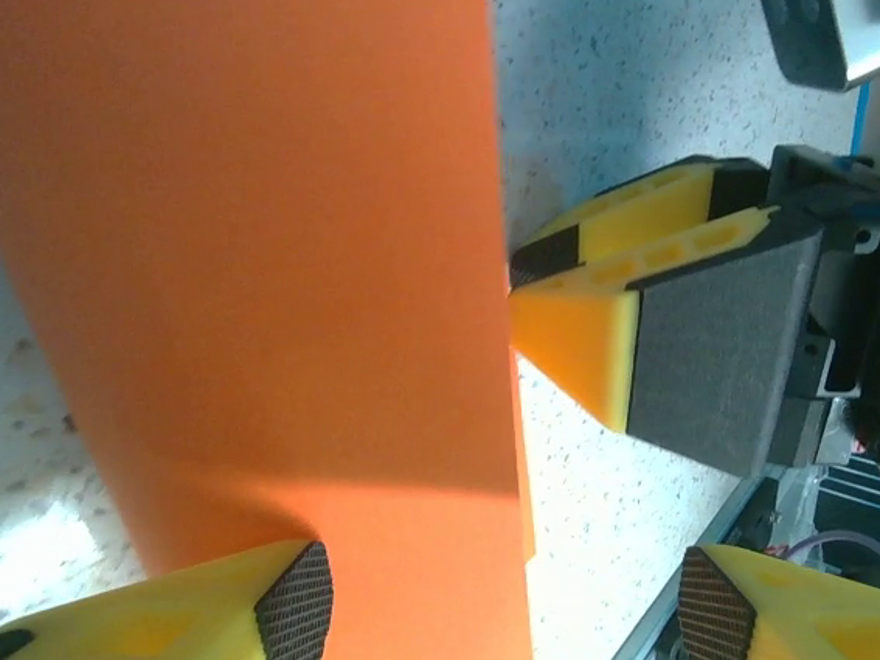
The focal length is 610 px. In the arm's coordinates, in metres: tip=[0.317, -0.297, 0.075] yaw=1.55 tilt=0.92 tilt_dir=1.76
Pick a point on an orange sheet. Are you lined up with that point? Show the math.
Orange sheet: at (253, 232)
Spot straight below the gripper: (433, 533)
Gap right in the picture: about -0.020 m
Gap up in the picture: about 0.052 m
Picture right, in the arm's axes = (cos(yaw), sin(yaw)) = (cos(1.55), sin(1.55)) = (0.021, 1.000)
Picture up, in the arm's axes = (-sin(yaw), cos(yaw)) = (-1.000, 0.021)
Move = gap right * picture right + gap up * picture up = -0.020 * (0.021, 1.000) + 0.052 * (-1.000, 0.021) = (-0.052, -0.019) m
Goal = tip + move = (0.317, -0.297) + (-0.052, -0.019) = (0.265, -0.316) m
Distance to move = sqrt((-0.052)^2 + (-0.019)^2) = 0.055 m
Lined up (within 0.02 m)? 0.055 >= 0.02, so no
